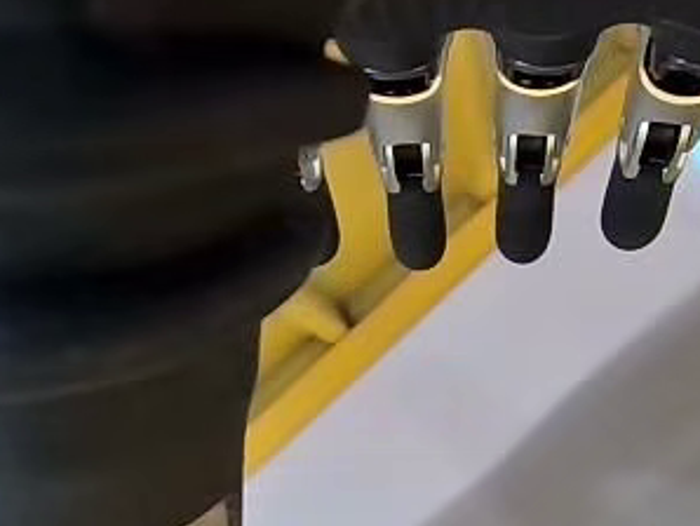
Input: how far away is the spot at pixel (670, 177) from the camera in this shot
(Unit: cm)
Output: Somewhere near 16.3 cm.
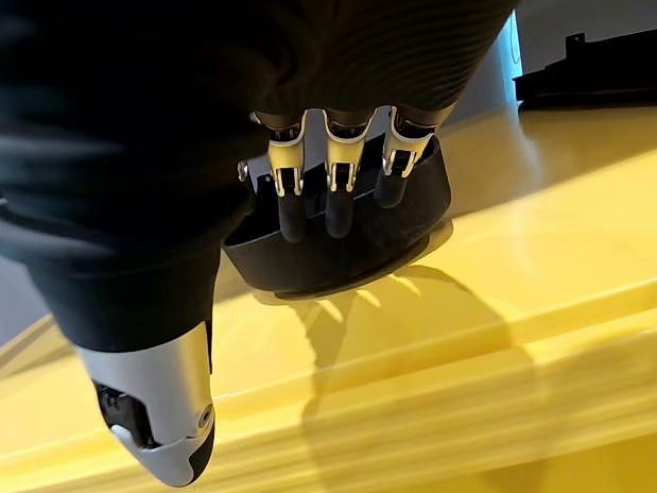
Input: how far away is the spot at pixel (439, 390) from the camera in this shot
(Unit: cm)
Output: Somewhere near 9.9 cm.
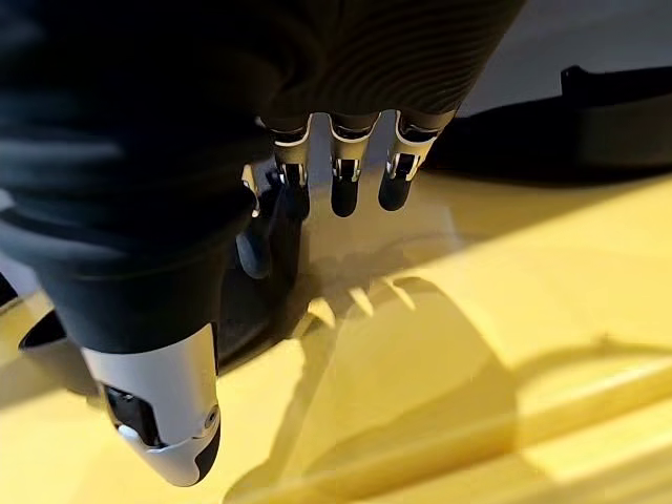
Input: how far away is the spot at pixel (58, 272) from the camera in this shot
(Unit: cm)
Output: Somewhere near 5.3 cm.
